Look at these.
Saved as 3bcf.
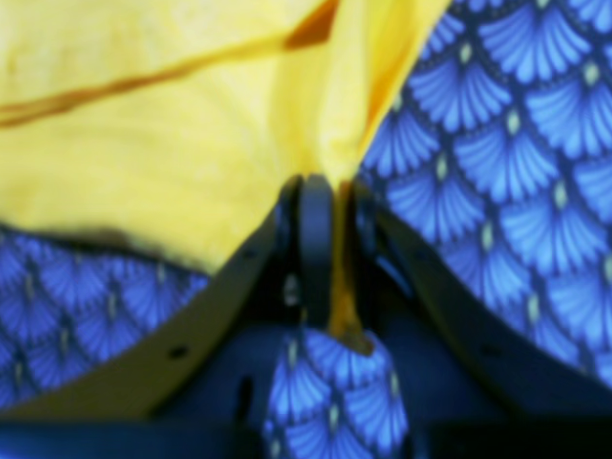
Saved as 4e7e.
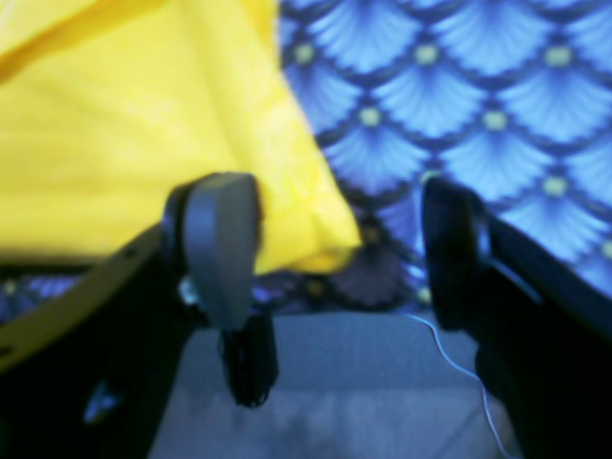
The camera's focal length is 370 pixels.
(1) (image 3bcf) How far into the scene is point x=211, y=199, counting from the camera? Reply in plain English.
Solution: I'd say 135mm.
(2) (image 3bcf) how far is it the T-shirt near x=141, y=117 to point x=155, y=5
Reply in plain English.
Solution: About 39mm.
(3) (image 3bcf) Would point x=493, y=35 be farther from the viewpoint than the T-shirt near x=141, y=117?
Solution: no
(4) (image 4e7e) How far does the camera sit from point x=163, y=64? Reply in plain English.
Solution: Point x=163, y=64 sits about 131mm away.
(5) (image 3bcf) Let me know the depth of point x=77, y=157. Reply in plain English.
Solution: Point x=77, y=157 sits about 147mm away.
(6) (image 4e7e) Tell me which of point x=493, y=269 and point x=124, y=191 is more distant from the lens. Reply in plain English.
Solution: Point x=124, y=191 is deeper.
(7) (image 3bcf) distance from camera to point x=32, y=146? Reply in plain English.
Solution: Depth: 151mm.
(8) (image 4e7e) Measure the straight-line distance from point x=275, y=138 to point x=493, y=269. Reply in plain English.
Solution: It comes to 79mm.
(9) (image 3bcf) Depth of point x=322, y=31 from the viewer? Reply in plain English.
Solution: Approximately 119mm.
